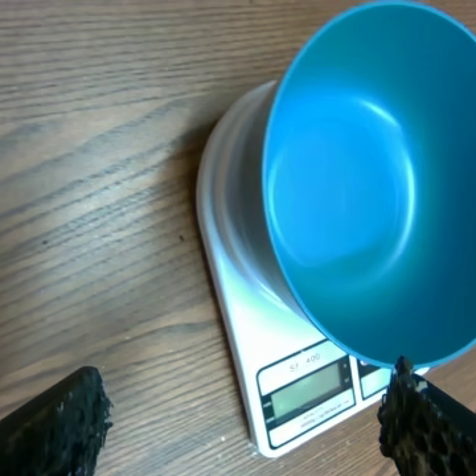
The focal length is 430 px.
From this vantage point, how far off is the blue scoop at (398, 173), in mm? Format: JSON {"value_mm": 268}
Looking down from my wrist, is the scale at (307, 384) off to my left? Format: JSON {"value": false}
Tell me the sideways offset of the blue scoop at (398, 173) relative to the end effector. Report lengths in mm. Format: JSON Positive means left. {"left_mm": -91}
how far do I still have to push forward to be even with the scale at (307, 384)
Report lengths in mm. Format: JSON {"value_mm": 129}
